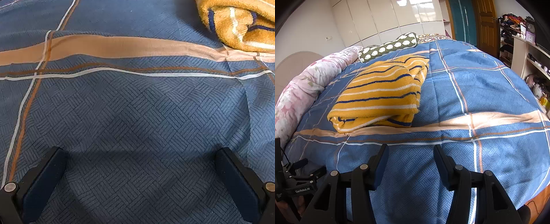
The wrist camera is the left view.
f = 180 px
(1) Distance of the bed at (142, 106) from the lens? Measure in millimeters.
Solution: approximately 117 mm
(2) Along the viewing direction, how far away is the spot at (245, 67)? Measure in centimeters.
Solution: approximately 12.5 cm
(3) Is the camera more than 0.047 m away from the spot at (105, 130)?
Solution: yes
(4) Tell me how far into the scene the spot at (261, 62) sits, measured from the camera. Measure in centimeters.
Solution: approximately 12.6 cm
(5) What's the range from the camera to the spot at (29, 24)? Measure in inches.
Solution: approximately 7.5 in
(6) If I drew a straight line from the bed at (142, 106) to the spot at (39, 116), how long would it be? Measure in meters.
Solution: approximately 0.078 m
